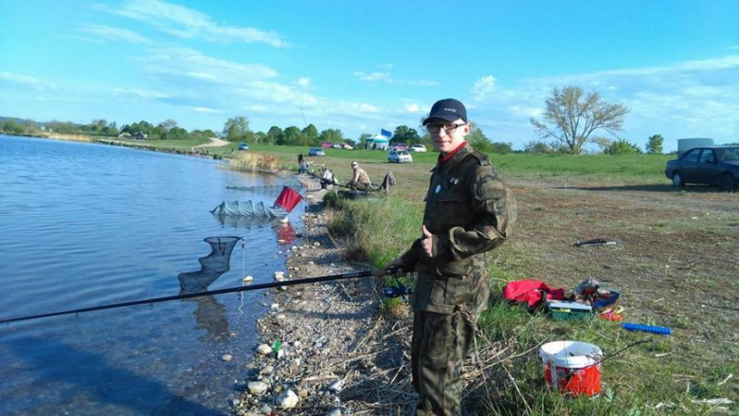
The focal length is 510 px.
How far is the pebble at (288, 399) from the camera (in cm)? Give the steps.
Edges: (276, 399), (299, 399)
Real span ≈ 20.6 cm
Apparent span = 299 − 276 = 23 px
Distance from the camera = focal length × real span / apparent span = 510 × 20.6 / 23 = 456.8 cm
